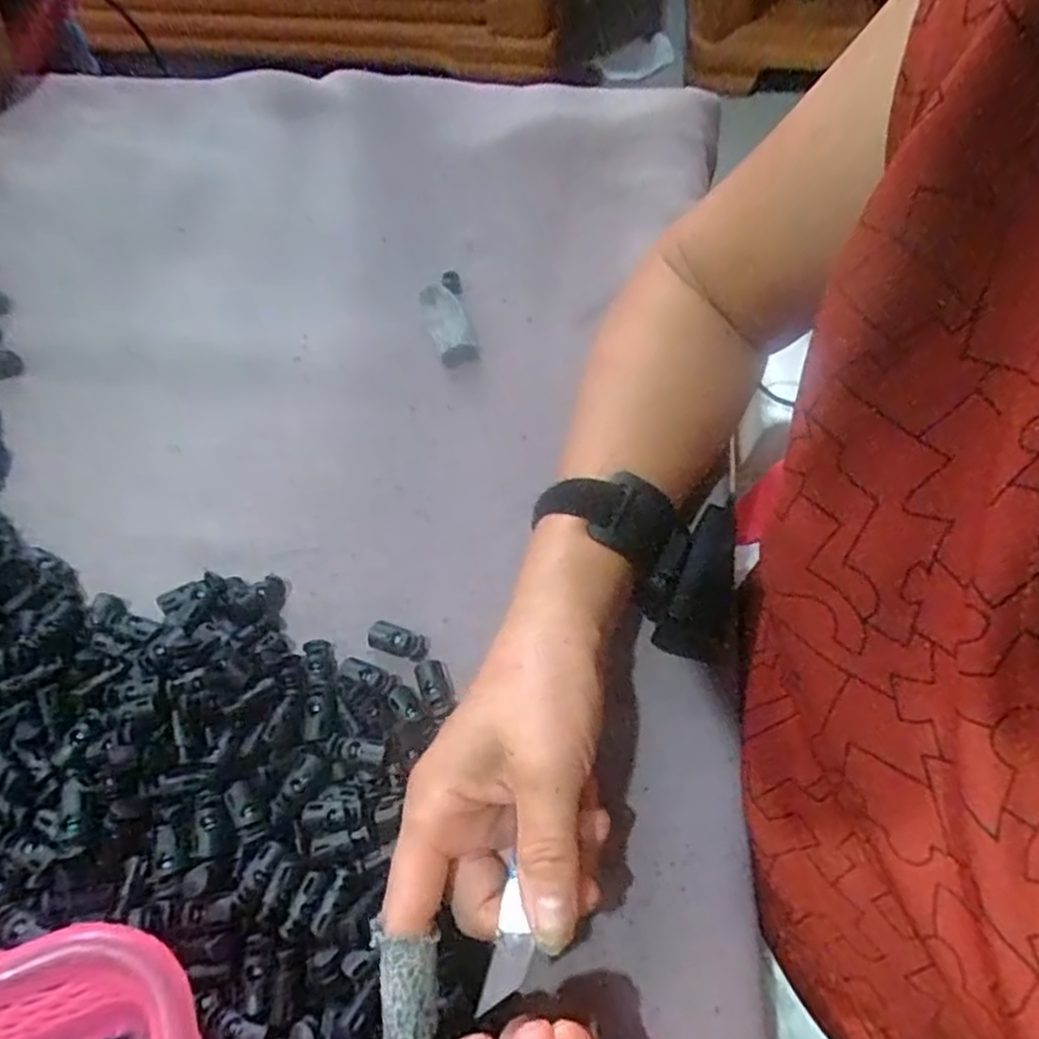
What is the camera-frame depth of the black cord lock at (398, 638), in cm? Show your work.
Edges: (368, 631), (428, 651)
Actual span across the line of sight ~ 3.2 cm
Apparent span = sqrt((428 - 368)**2 + (651 - 631)**2) = 63 px
Focal length ~ 700 px
Depth = focal length * actual span / apparent span = 700 * 3.2 / 63 = 35.6 cm
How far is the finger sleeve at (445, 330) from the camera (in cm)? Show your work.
Edges: (432, 284), (464, 364)
Actual span across the line of sight ~ 5.2 cm
Apparent span = sqrt((464 - 432)**2 + (364 - 284)**2) = 86 px
Depth = focal length * actual span / apparent span = 700 * 5.2 / 86 = 42.3 cm
